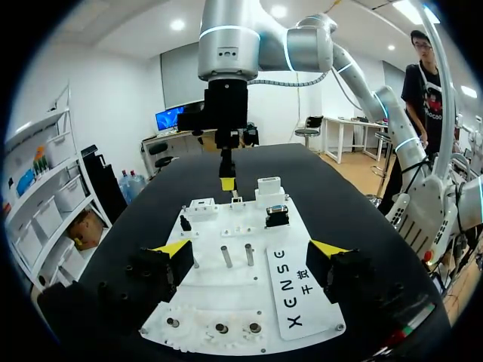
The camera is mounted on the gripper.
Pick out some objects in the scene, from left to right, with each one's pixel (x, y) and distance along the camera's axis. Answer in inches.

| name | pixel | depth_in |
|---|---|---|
| computer monitor | [167, 119] | 100.1 |
| white desk | [182, 143] | 110.3 |
| black connector | [185, 224] | 10.1 |
| metal peg | [224, 250] | 7.3 |
| metal peg | [248, 248] | 7.3 |
| black stool | [312, 125] | 74.5 |
| white desk | [343, 123] | 77.0 |

